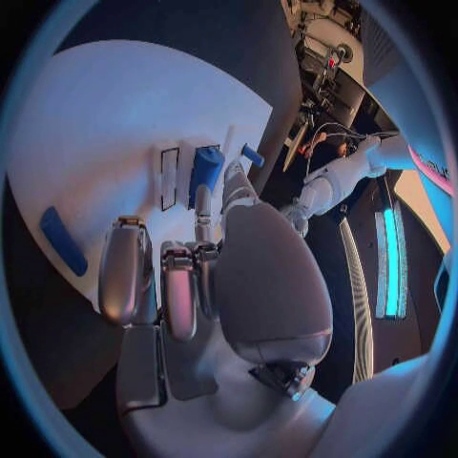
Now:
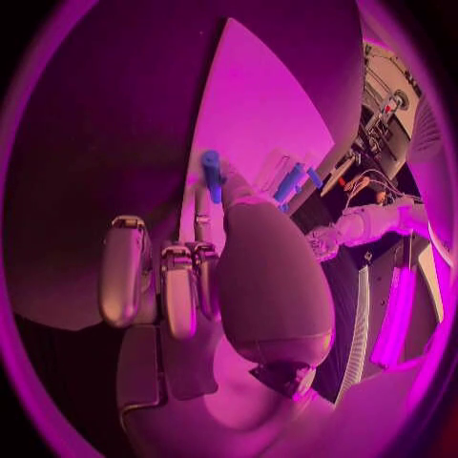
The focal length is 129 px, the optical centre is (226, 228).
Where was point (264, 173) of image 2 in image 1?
[156, 187]
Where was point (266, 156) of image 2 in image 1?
[141, 165]
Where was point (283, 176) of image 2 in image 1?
[189, 177]
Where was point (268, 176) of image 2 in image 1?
[159, 189]
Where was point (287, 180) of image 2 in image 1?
[195, 179]
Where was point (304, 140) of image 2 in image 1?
[210, 113]
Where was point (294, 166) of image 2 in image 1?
[195, 156]
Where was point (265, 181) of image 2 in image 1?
[160, 197]
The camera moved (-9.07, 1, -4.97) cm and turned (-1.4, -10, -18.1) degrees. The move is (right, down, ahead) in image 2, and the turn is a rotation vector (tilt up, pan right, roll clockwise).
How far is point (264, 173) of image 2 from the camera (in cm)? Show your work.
In image 1: (156, 187)
Lens distortion: too large to triangulate
Depth ≈ 17.4 cm
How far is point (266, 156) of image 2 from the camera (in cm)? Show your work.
In image 1: (141, 165)
Lens distortion: too large to triangulate
Depth ≈ 15.1 cm
